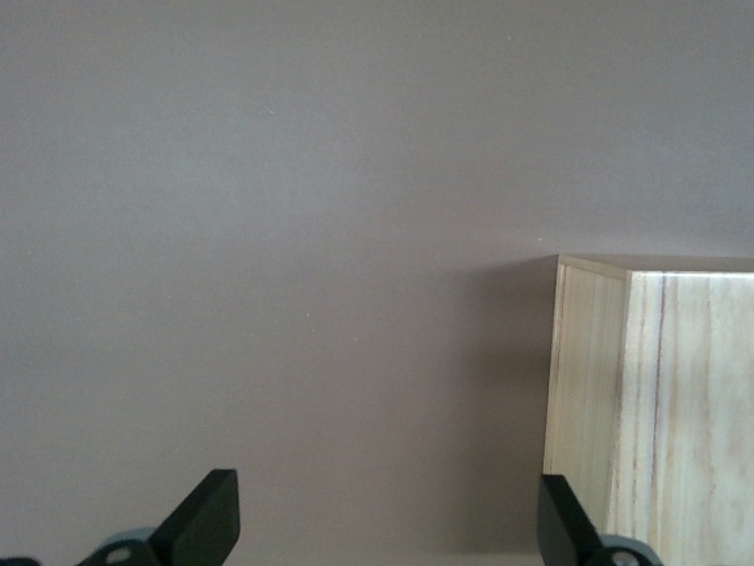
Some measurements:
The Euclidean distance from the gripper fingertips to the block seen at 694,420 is 0.379 meters.
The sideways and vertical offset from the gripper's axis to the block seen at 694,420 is 0.250 meters right and 0.059 meters down.
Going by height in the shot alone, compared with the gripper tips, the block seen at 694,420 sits higher.
